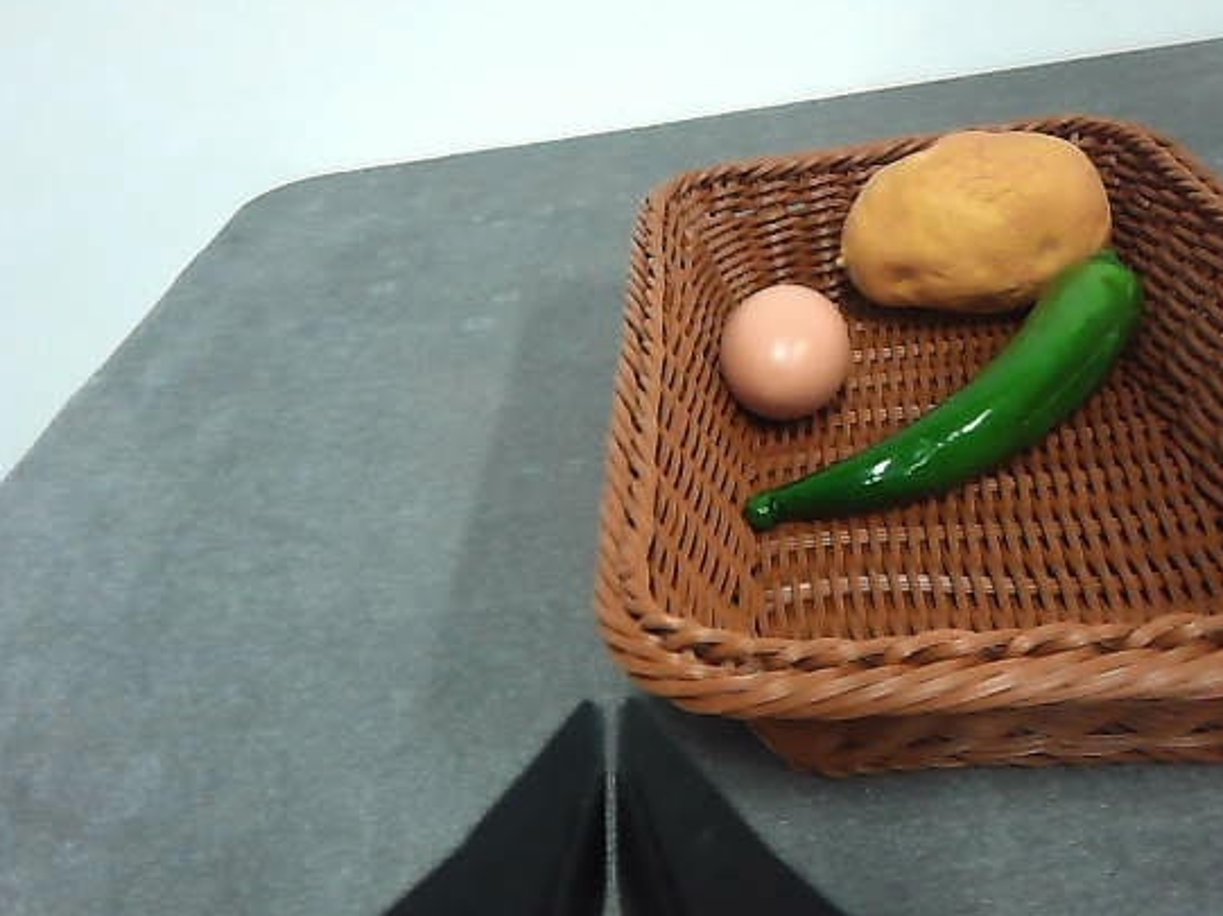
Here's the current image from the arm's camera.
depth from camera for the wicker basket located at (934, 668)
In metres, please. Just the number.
0.194
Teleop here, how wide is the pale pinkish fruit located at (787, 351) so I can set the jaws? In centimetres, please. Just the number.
4.0
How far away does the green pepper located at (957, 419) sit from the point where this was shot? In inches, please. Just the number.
11.9
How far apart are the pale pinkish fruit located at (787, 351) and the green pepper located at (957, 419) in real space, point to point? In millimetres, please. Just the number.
58
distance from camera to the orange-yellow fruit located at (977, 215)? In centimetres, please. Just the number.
35.3
